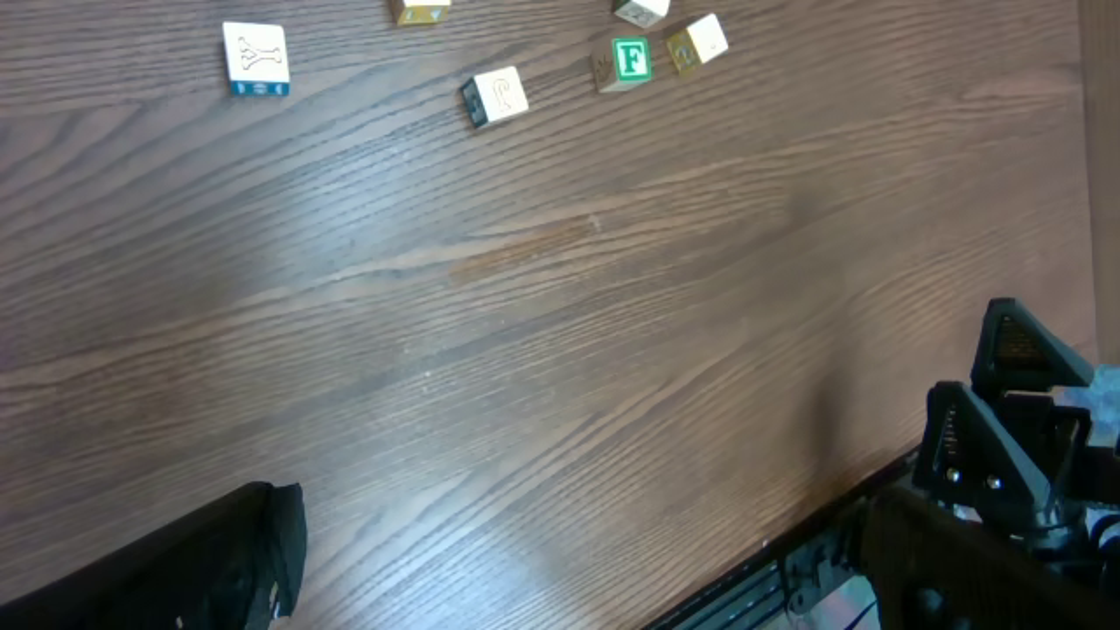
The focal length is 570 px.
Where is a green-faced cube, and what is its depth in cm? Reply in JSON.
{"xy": [623, 55], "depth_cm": 40.6}
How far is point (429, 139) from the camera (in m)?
0.383
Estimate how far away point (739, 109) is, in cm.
49.4
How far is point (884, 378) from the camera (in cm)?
61.1
